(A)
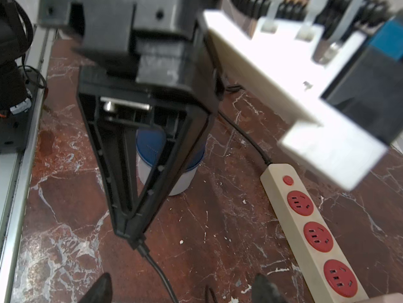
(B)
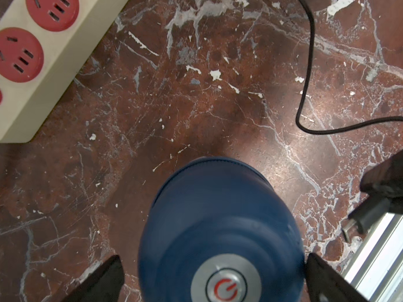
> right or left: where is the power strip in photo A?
right
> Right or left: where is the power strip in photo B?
left
